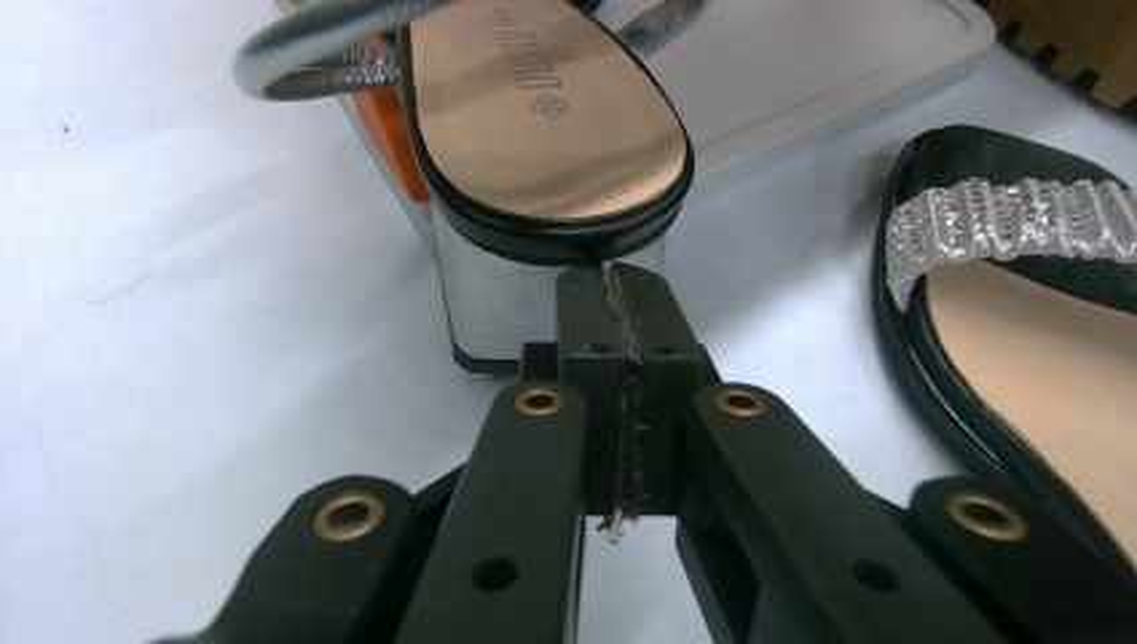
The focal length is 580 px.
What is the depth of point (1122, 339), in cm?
15.3
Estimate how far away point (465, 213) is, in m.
0.092
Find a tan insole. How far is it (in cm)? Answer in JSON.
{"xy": [551, 127], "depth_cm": 10.1}
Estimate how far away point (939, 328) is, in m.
0.150
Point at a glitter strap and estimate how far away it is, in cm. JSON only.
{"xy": [969, 221], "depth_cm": 14.5}
